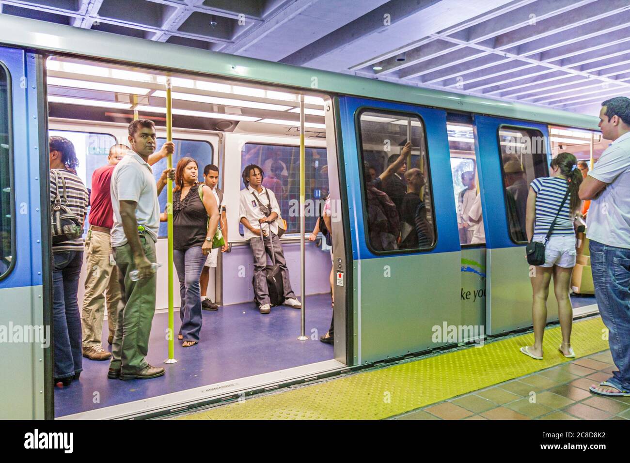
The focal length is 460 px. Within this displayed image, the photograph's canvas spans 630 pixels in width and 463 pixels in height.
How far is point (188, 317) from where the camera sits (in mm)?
4781

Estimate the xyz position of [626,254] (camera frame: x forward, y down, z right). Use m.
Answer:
(3.46, 0.17, 2.36)

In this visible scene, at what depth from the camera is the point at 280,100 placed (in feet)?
16.3

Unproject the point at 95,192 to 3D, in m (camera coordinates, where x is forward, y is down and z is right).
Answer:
(4.30, -0.37, -2.06)

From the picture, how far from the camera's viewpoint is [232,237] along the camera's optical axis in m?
6.74

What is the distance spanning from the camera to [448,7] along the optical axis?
18.9 ft

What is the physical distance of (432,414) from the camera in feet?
10.4

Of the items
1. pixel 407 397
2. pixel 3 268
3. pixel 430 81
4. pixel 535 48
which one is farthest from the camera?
pixel 430 81

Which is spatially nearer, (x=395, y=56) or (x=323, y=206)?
(x=323, y=206)

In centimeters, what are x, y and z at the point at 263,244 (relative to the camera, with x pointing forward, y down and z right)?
(664, 19, -74)

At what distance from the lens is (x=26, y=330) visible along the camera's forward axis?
263 cm

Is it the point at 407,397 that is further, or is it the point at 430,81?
the point at 430,81

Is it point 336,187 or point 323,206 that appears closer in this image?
point 336,187

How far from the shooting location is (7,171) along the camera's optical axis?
103 inches

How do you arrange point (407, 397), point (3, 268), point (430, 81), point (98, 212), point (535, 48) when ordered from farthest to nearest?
point (430, 81), point (535, 48), point (98, 212), point (407, 397), point (3, 268)

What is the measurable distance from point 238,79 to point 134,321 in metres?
2.08

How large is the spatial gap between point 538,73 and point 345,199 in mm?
7514

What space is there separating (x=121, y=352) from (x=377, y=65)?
24.9ft

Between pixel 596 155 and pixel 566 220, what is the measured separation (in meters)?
3.38

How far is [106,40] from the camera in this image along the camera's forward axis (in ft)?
9.64

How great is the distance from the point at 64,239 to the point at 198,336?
67.3 inches

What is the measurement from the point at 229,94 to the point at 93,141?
80.9 inches

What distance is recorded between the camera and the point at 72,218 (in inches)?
148
